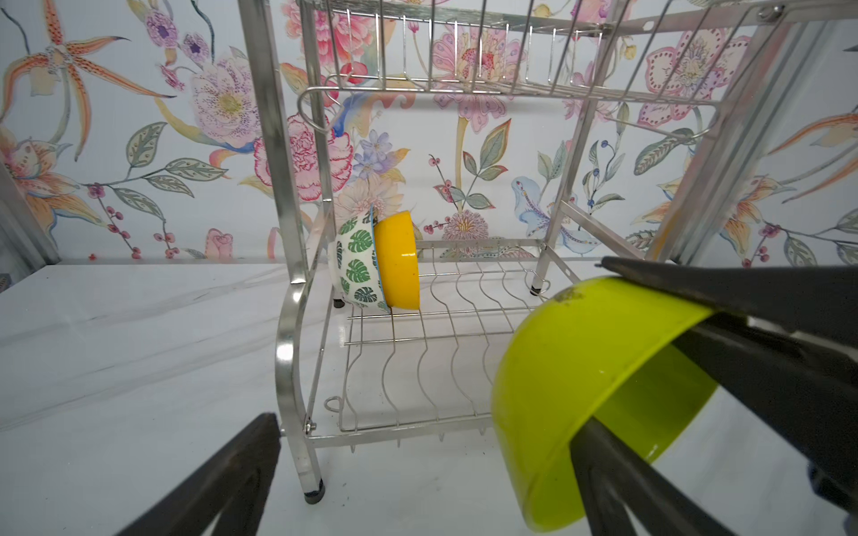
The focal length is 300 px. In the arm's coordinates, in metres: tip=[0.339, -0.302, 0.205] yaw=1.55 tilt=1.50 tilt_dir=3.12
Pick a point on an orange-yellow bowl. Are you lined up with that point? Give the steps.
Orange-yellow bowl: at (399, 259)
Where the gripper would land if lowered straight down: below the image
Gap right in the image ~ -0.018 m
Gap up in the image ~ 0.209 m
Image right, in the arm's axes = (cos(yaw), sin(yaw)) = (cos(1.55), sin(1.55)) = (0.021, 1.000)
Image up, in the arm's axes = (-sin(yaw), cos(yaw)) = (-1.000, 0.021)
Move = gap right * image right + gap up * image up = -0.018 * (0.021, 1.000) + 0.209 * (-1.000, 0.021) = (-0.209, -0.014) m
Goal = tip + move = (0.339, -0.302) + (-0.209, -0.014) = (0.130, -0.316) m
Length of the move = sqrt((-0.209)**2 + (-0.014)**2) = 0.209 m
Lined up (within 0.02 m)? 0.209 >= 0.02, so no
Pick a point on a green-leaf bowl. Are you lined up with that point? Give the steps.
Green-leaf bowl: at (355, 259)
Where the gripper would land if lowered straight down: below the image
Gap right in the image ~ -0.060 m
Gap up in the image ~ 0.202 m
Image right, in the arm's axes = (cos(yaw), sin(yaw)) = (cos(1.55), sin(1.55)) = (0.021, 1.000)
Image up, in the arm's axes = (-sin(yaw), cos(yaw)) = (-1.000, 0.021)
Move = gap right * image right + gap up * image up = -0.060 * (0.021, 1.000) + 0.202 * (-1.000, 0.021) = (-0.203, -0.056) m
Goal = tip + move = (0.339, -0.302) + (-0.203, -0.056) = (0.136, -0.358) m
Length of the move = sqrt((-0.203)**2 + (-0.056)**2) = 0.211 m
Lined up (within 0.02 m)? 0.211 >= 0.02, so no
